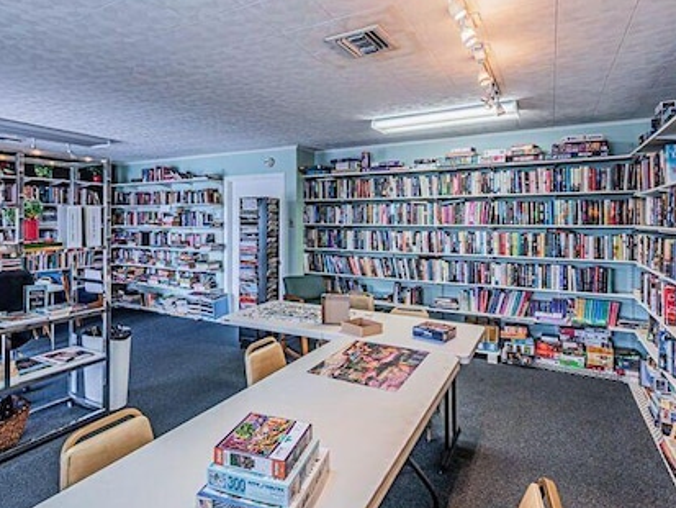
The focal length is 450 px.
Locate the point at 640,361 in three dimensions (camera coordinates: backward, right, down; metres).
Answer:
(-4.42, 2.76, 0.96)

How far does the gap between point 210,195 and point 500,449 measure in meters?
4.86

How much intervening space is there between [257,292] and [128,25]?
409cm

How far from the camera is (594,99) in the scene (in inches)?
147

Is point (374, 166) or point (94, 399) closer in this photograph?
point (94, 399)

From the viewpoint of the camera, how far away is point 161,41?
236 centimetres

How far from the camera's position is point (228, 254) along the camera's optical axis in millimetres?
6577

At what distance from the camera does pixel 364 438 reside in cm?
164

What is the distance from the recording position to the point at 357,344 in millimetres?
2755

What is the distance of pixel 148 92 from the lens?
331 cm

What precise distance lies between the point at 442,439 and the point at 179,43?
300 cm

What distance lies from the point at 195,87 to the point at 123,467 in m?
2.64

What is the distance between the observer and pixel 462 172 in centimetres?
508

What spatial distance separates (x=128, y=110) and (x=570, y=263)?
4.56 meters

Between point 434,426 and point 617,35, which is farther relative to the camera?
point 434,426

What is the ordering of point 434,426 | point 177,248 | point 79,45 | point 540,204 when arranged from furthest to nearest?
point 177,248, point 540,204, point 434,426, point 79,45

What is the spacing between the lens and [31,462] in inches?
112

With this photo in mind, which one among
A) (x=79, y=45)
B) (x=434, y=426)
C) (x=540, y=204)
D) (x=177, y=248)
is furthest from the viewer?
(x=177, y=248)

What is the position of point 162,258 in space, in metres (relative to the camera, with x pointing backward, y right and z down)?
(-7.01, -2.80, 0.05)

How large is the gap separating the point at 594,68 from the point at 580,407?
8.49ft

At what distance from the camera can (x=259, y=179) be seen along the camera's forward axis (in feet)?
20.2

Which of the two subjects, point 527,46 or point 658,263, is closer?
point 527,46

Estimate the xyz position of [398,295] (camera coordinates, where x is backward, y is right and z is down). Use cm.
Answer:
(-552, 70, 48)
